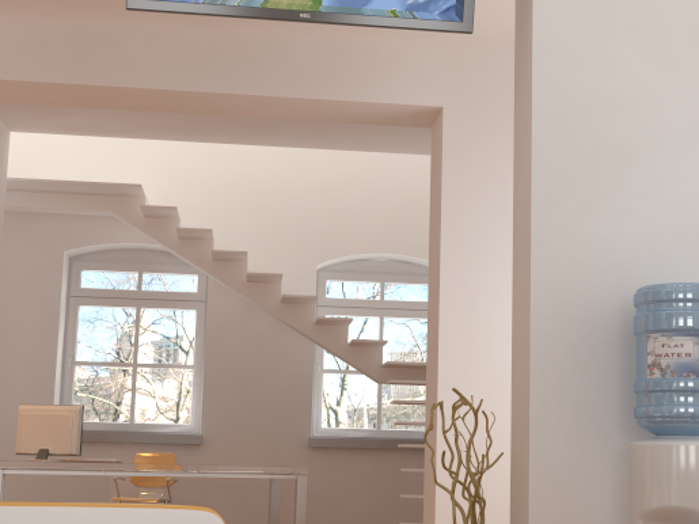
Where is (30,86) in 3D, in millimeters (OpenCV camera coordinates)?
(-1918, -1059, 7389)

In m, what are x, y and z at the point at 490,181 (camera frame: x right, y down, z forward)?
(0.88, -0.50, 7.42)

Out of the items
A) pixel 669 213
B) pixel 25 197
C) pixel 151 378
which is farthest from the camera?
pixel 151 378

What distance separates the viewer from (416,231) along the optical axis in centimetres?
1138

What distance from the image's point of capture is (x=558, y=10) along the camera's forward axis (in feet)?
16.5

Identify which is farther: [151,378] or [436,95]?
[151,378]

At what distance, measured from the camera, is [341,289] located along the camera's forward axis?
13.4 meters

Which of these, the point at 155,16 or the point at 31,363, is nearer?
the point at 155,16

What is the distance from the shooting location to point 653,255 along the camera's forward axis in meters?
4.88

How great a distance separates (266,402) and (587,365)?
257 inches

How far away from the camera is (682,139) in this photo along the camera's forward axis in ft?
16.3

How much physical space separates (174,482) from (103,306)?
6.49ft

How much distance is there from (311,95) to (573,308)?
308 centimetres

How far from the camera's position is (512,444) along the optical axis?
5033 millimetres

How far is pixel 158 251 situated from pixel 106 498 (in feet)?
7.67

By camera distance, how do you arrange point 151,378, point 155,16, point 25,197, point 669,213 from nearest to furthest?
point 669,213
point 155,16
point 25,197
point 151,378

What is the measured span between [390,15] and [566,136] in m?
0.88

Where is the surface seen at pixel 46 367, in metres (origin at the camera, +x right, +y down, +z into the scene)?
(-2.70, 0.94, 10.91)

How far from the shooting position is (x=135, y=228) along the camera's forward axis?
419 inches

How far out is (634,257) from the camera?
4.88 meters

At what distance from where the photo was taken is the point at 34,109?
9.32 meters

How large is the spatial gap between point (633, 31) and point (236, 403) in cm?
675
